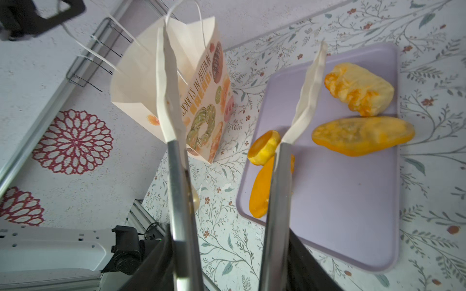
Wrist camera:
(1) I'm trying to aim at the pale twisted roll at (358, 87) — tell me the sideways and up/down shift.
Solution: right 8.3 in, up 1.6 in
(2) The long seeded loaf at (362, 136), left of the hand or right of it?
Solution: right
(3) Find the distance between the pale twisted roll at (358, 87) and the camera.
Solution: about 10.5 in
(4) How far forward must the end effector still travel before its fingertips draw even with the long seeded loaf at (362, 136)?
Solution: about 6.4 in
